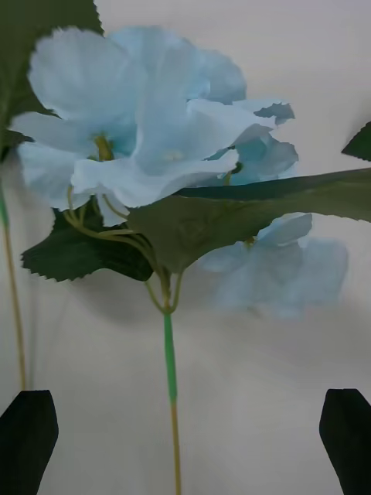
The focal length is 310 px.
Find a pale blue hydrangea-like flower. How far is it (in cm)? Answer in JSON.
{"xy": [253, 279], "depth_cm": 19.1}
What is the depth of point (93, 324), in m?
0.21
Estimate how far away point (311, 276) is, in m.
0.18
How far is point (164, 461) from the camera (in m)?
0.19
